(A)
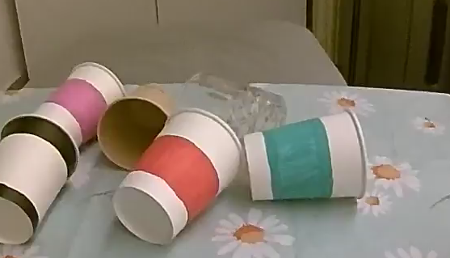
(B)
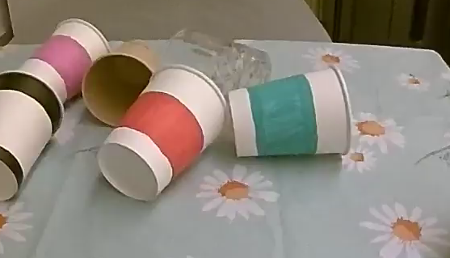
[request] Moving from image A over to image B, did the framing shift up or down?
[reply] down
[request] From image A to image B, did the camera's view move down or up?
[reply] down
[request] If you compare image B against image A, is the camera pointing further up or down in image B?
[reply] down
